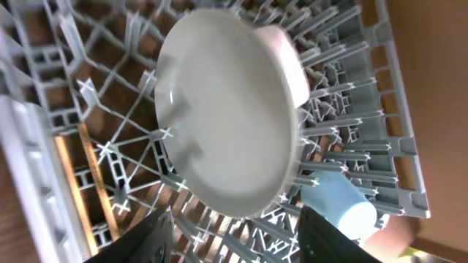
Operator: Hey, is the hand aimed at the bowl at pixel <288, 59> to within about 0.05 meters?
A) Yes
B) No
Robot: B
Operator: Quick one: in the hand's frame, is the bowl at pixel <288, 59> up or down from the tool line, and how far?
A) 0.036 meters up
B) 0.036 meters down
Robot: A
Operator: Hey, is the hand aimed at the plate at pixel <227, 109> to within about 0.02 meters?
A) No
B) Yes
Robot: B
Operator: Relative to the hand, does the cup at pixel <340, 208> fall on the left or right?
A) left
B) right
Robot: B
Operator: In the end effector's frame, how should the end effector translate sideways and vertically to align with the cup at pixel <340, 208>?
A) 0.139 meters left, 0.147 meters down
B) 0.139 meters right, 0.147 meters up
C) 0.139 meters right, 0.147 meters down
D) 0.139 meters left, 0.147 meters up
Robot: C
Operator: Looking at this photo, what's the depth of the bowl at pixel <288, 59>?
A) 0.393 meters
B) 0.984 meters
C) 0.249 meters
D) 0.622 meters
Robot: C
